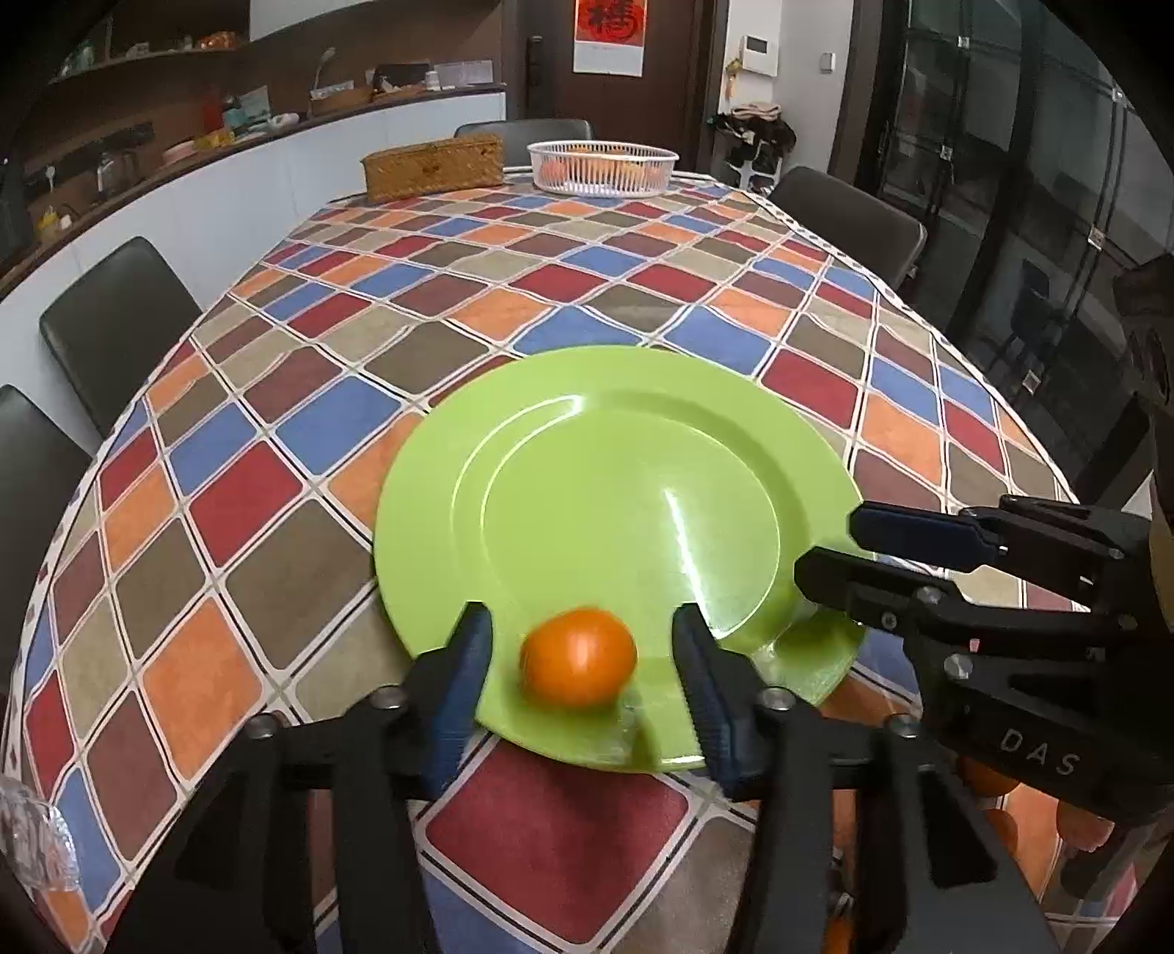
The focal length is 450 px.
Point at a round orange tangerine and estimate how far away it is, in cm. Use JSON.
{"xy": [580, 657], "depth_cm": 12.2}
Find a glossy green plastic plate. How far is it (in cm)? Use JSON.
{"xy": [624, 470], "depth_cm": 21.6}
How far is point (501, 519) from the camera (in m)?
0.194
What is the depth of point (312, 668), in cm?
15.0
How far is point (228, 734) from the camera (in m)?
0.124
